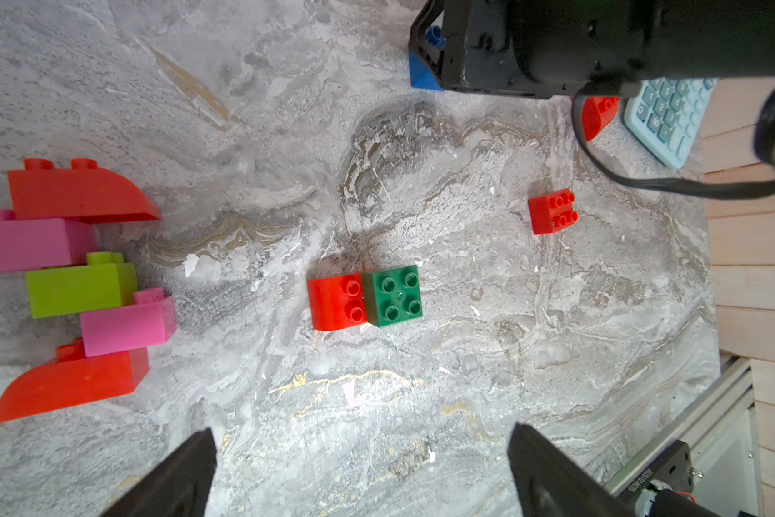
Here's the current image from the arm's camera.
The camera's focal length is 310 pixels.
Do you disagree or agree: the gripper isn't to the left of the lime brick seen at (68, 290) in the wrist camera image. Agree
If this photo were flipped left to right, would the lime brick seen at (68, 290) appear to the left or right of the dark green lego brick seen at (392, 298)? Right
Counting everything to the gripper's left as seen by the camera, is the pink brick seen at (8, 244) one of the things counted? Yes
As the camera sees it, on which side, right or left, is the dark green lego brick seen at (392, 298) free to be touched without a sideways swipe also catching the pink brick seen at (8, 244)? Right
